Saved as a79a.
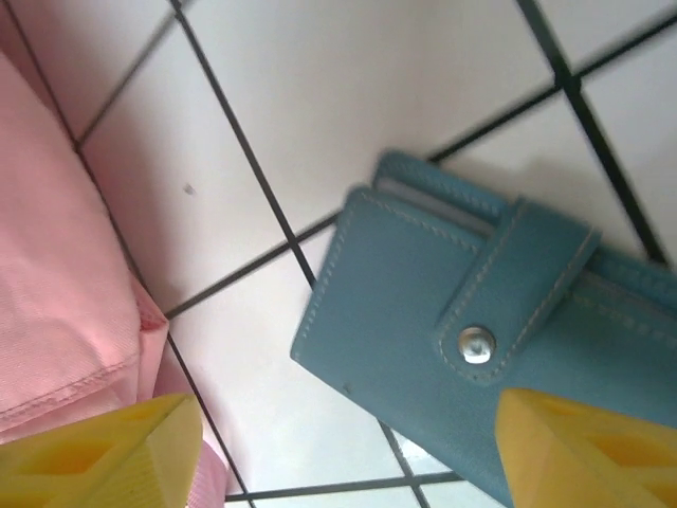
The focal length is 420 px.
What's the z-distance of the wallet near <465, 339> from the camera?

11.2 cm or so.

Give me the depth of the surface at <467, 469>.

About 12.5 cm.

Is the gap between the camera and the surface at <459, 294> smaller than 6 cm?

no

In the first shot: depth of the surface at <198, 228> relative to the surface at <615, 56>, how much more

Looks like 8.5 cm.

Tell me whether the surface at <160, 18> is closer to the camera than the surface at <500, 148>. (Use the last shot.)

no

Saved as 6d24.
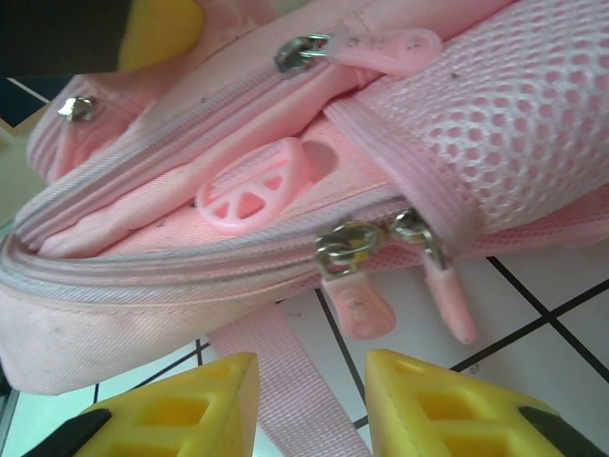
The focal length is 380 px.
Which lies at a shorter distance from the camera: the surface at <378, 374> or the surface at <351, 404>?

The surface at <378, 374>, by the look of it.

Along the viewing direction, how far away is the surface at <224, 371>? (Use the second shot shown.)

Approximately 7.9 cm.

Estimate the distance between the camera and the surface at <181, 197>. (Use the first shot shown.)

The surface at <181, 197> sits about 18.3 cm away.

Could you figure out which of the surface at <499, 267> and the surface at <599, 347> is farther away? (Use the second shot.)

Farther: the surface at <499, 267>

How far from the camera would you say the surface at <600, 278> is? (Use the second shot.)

Approximately 18.0 cm.

